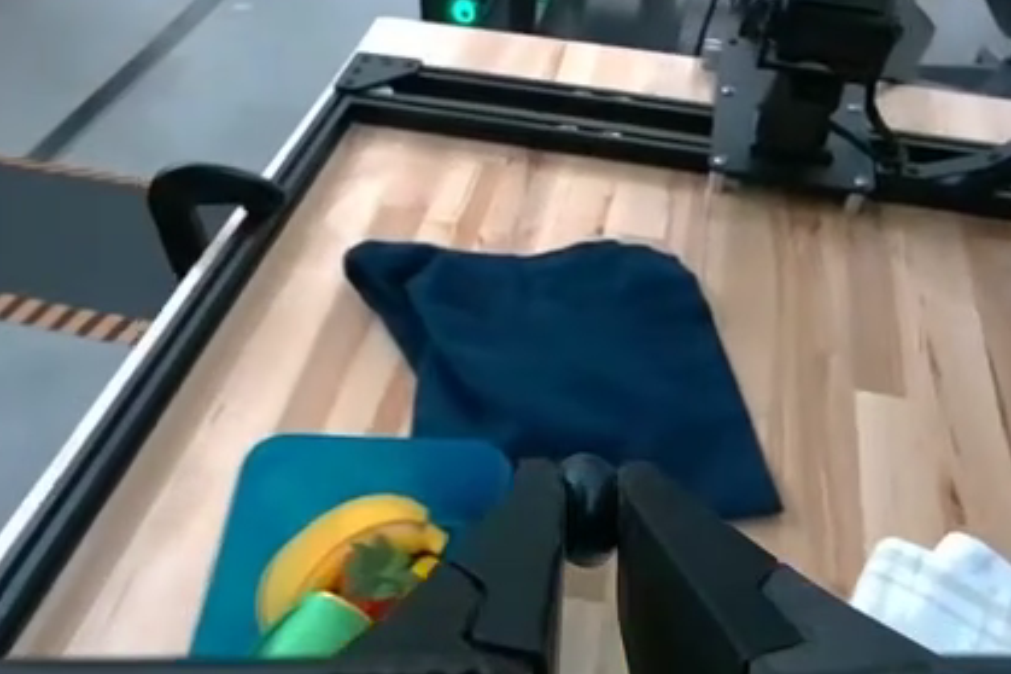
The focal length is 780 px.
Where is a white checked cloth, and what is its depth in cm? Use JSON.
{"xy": [944, 593], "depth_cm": 37.9}
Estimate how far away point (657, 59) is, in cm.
74.8
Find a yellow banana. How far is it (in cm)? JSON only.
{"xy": [382, 515], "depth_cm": 39.2}
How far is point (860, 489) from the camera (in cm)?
44.5
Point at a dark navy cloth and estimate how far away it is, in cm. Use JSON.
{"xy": [558, 344], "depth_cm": 50.1}
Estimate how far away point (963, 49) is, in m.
2.19
